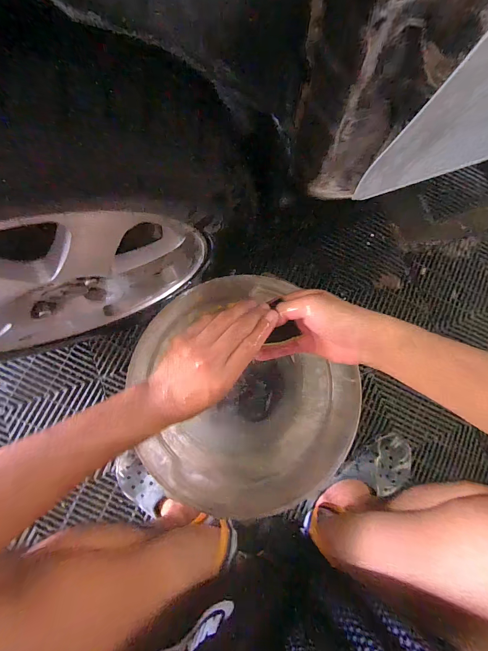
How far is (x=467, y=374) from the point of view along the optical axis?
0.862 ft

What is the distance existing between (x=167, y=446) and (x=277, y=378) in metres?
0.243

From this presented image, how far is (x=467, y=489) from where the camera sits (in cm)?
36.3

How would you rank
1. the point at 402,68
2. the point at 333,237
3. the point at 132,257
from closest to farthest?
the point at 402,68
the point at 132,257
the point at 333,237

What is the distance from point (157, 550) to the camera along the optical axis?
376 mm

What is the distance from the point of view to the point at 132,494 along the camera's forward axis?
582 mm

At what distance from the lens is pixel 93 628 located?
27.9 cm

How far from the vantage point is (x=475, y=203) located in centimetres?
79.5

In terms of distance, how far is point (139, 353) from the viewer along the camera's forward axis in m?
0.384

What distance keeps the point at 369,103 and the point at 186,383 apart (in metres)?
0.360

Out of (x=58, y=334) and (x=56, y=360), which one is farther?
(x=56, y=360)

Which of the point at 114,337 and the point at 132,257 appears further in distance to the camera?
the point at 114,337

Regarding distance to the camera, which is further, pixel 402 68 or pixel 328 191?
pixel 328 191

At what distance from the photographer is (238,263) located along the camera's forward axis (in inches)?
27.94

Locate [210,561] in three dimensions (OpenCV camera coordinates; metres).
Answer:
(-0.045, 0.315, 0.390)

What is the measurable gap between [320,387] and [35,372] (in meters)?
0.592

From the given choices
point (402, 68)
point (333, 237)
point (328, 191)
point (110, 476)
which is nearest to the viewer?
point (402, 68)

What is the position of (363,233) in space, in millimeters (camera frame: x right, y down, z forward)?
(307, -237, 752)

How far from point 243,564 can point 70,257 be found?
1.494 ft

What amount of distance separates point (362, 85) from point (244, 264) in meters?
0.447

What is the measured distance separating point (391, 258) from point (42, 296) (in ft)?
2.489

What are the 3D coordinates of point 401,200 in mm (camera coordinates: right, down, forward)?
(408, -322, 754)

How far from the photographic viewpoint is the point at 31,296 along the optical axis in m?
0.372
